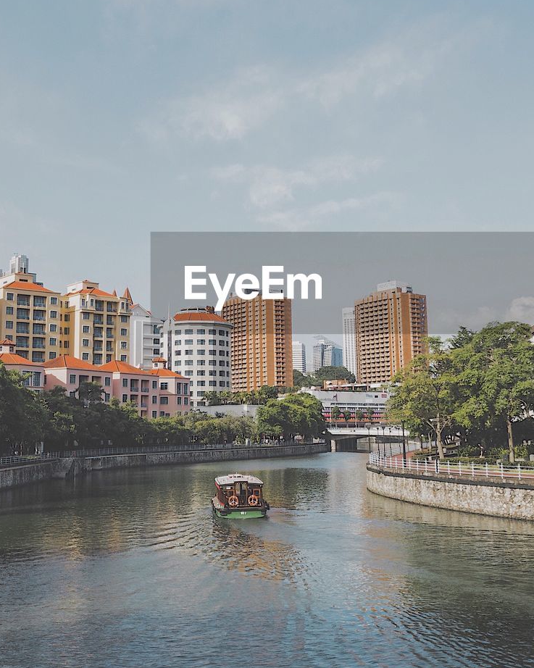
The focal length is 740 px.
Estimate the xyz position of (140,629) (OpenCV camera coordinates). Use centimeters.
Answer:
(-479, 1112, 2875)

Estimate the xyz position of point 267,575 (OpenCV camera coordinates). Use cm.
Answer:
(3, 1203, 3796)

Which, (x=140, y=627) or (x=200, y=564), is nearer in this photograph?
(x=140, y=627)

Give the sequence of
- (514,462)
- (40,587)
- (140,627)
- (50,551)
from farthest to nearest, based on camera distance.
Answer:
(514,462) → (50,551) → (40,587) → (140,627)

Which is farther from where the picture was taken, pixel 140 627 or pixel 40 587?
pixel 40 587

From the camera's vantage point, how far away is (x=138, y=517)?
5977 centimetres

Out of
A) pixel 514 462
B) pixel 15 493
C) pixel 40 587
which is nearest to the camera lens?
pixel 40 587

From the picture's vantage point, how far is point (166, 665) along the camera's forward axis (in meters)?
24.9

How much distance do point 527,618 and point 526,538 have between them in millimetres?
16714

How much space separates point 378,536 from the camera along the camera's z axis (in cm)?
4896

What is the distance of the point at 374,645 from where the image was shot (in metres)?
26.9

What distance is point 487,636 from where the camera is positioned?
2739 cm

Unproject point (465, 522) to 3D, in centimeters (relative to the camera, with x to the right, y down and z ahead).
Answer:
(1371, 1299, 5232)

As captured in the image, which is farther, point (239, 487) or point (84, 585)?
point (239, 487)

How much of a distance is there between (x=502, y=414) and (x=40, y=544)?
137 feet

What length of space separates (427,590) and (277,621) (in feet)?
26.6

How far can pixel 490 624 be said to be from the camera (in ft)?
94.3

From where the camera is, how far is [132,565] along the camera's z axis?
132ft

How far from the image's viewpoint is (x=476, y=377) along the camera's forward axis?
2802 inches

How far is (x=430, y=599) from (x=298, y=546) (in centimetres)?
1482

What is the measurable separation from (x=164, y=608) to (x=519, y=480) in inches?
1193

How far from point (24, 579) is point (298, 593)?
13.7 metres

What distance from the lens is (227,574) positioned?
125 ft
